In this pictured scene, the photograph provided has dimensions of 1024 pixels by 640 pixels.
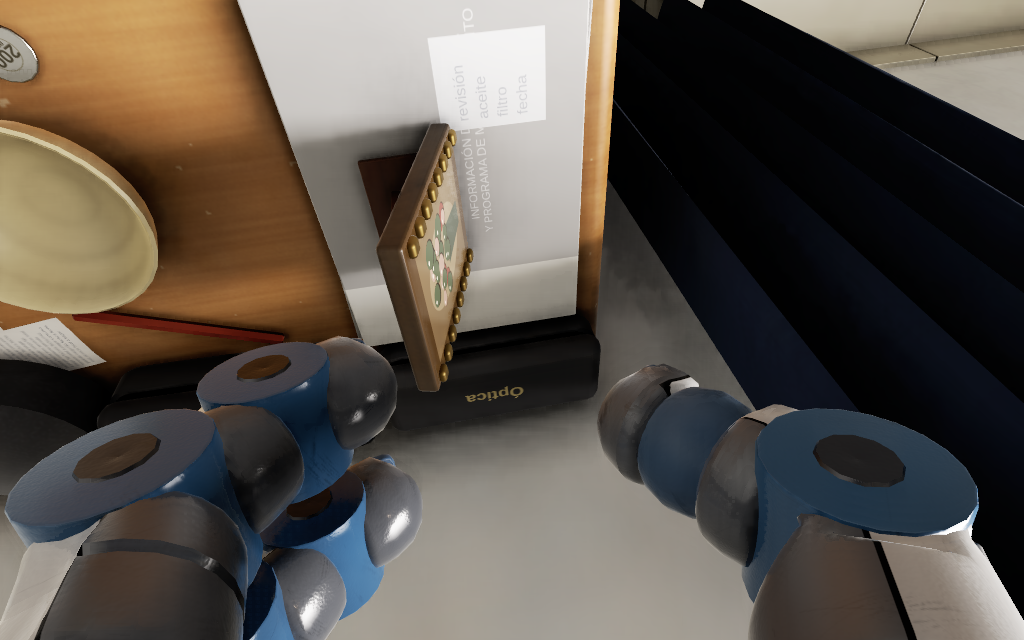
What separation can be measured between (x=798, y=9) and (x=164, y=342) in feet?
3.13

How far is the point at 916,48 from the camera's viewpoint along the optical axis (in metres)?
0.85

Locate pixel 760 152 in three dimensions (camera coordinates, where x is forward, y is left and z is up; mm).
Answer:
(438, -210, 141)

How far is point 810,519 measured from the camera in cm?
6.6

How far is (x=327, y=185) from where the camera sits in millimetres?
256

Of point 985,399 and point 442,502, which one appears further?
point 442,502

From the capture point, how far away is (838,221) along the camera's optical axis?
14.25 inches

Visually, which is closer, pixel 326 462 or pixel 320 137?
pixel 326 462

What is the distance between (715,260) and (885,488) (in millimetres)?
251

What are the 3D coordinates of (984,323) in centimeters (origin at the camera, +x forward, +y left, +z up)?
(27.3, -24.9, -0.2)

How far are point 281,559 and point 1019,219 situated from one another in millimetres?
418

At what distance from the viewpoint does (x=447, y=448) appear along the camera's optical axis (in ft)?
1.24

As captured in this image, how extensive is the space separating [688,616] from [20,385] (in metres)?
0.40

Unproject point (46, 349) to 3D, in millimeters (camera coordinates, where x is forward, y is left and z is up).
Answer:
(311, 279, -18)

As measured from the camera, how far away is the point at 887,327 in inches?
10.48

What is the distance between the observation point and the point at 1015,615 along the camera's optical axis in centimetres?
5.5

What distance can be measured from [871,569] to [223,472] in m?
0.08

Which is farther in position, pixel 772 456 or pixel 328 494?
pixel 328 494

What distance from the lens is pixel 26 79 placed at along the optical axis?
0.706 feet

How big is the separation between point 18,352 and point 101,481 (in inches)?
13.63

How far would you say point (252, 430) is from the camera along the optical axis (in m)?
0.08

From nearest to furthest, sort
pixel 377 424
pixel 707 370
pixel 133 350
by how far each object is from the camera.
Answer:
pixel 377 424 < pixel 133 350 < pixel 707 370

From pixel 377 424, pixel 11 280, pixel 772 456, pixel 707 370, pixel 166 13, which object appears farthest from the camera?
pixel 707 370
